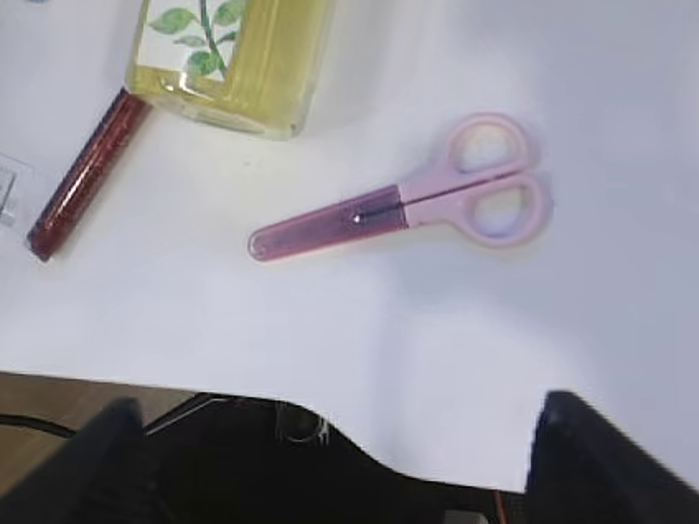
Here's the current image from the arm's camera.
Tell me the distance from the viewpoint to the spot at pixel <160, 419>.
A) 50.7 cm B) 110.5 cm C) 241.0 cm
B)
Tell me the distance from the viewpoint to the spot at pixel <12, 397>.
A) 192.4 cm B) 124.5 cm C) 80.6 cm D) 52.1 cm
B)
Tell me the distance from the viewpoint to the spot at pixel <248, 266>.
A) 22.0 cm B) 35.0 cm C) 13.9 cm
B)
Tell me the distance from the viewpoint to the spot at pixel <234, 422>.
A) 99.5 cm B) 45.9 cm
A)
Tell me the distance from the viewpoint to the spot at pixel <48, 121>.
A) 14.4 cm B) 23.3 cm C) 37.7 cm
C)
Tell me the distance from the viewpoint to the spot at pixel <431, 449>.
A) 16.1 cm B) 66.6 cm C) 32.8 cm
C)
